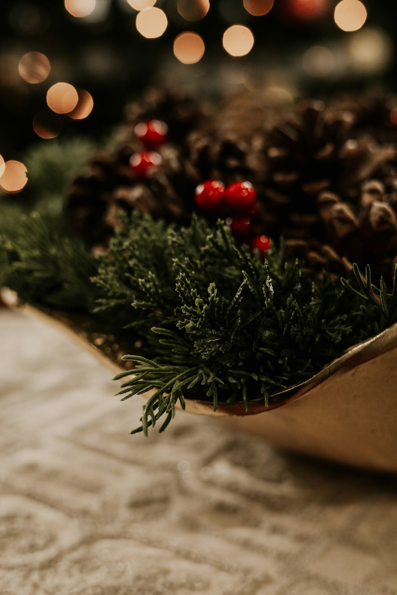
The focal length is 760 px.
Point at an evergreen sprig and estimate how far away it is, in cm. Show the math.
Location: (217, 316)
Edge pixels: (94, 280), (347, 346)
Span in pixels = √((347 - 94)² + (346 - 280)²) = 261 px
True span ≈ 9.9 cm
Distance from the camera = focal length · true span / span in pixels = 760 · 9.9 / 261 = 28.8 cm
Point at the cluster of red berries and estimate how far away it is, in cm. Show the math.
Location: (205, 191)
Edge pixels: (134, 130), (269, 240)
Span in pixels = √((269 - 134)² + (240 - 130)²) = 174 px
True span ≈ 7.8 cm
Distance from the camera = focal length · true span / span in pixels = 760 · 7.8 / 174 = 34.1 cm
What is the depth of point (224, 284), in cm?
30.8
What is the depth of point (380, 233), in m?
0.30
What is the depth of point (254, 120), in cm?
47.5
